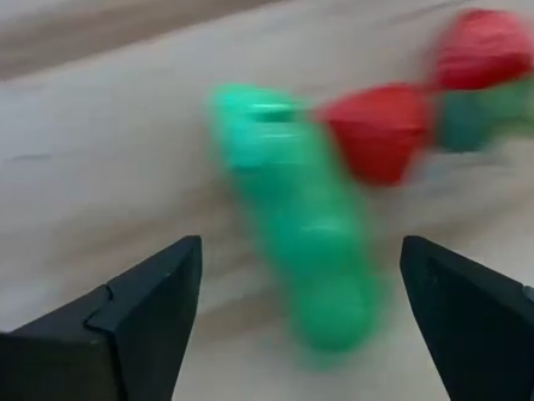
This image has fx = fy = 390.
The red toy strawberry at (377, 120) lies at roughly 110mm from the camera.
To fit around the red toy strawberry at (377, 120), the fingers should spread 28mm.
